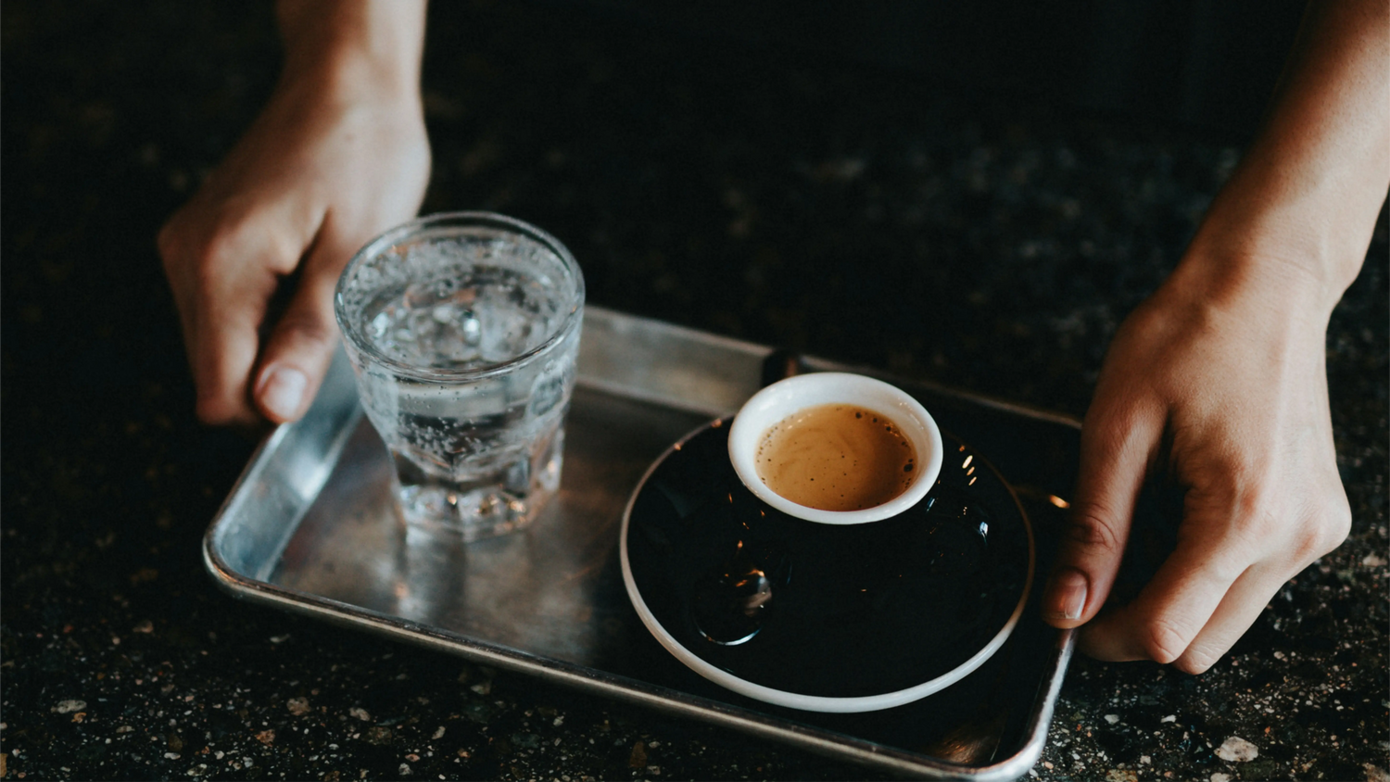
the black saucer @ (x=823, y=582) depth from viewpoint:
37.2 cm
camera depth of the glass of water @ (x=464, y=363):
45.8 cm
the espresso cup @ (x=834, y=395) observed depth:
41.4 cm
